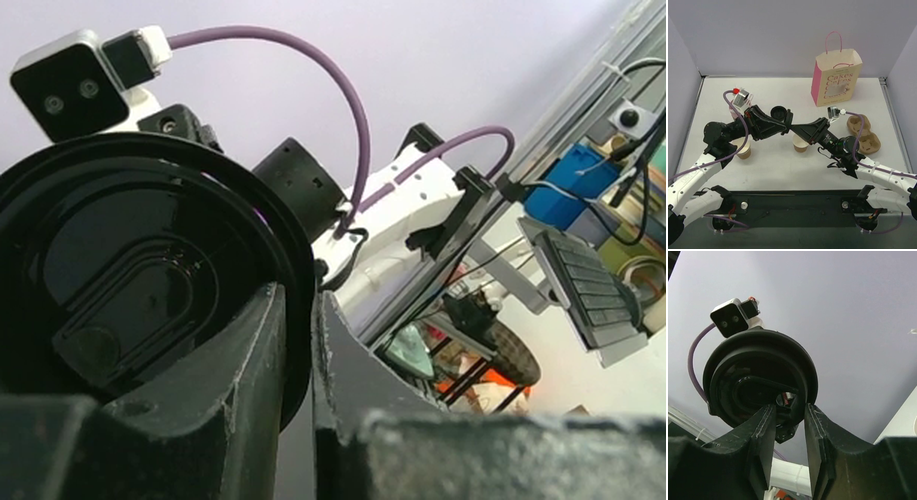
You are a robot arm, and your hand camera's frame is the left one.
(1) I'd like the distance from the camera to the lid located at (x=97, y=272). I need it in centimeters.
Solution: Approximately 15.1 cm.
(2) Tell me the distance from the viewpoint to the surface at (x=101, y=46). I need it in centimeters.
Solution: Approximately 27.4 cm.
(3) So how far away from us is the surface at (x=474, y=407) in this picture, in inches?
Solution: Approximately 88.4 in.
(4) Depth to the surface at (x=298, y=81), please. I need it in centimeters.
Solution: Approximately 75.8 cm.
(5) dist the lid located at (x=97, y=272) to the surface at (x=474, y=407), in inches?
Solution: Approximately 88.8 in.
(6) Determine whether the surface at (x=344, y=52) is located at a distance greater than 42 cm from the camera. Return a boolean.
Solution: True
